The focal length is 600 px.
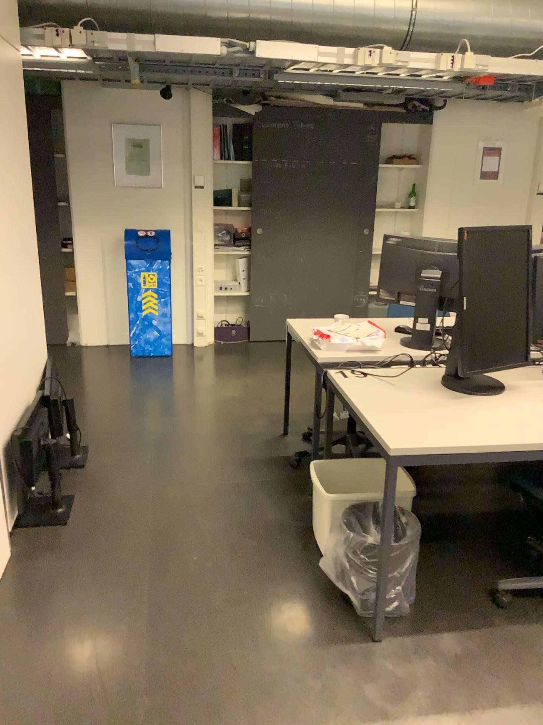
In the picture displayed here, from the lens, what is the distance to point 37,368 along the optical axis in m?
2.93

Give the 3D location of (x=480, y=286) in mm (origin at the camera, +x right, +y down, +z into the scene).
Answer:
(805, -262, 2303)

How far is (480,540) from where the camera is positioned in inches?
106

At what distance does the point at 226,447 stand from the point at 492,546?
158cm

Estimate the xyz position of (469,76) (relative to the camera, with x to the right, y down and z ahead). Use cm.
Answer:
(115, -160, 347)

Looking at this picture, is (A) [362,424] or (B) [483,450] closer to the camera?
(B) [483,450]

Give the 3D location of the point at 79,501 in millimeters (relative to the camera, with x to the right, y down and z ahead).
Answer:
(-929, 712, 2924)

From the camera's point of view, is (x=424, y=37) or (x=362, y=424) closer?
(x=362, y=424)

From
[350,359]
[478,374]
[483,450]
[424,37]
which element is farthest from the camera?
[424,37]

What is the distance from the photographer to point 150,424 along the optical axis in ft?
12.7

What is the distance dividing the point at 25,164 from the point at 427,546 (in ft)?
8.26

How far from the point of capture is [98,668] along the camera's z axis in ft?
6.36

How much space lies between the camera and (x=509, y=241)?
2.29 m

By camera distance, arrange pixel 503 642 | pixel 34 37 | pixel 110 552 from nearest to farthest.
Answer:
pixel 503 642, pixel 110 552, pixel 34 37

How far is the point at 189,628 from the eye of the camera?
2.12 m

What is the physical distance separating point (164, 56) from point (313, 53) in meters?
0.81

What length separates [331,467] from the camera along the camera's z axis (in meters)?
2.73

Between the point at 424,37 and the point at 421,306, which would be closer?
the point at 421,306

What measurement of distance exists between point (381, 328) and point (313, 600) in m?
1.46

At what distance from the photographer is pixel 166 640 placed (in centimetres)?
206

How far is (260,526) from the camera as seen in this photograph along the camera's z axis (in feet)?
9.07

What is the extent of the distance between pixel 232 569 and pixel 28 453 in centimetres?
104

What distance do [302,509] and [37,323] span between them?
5.19 feet
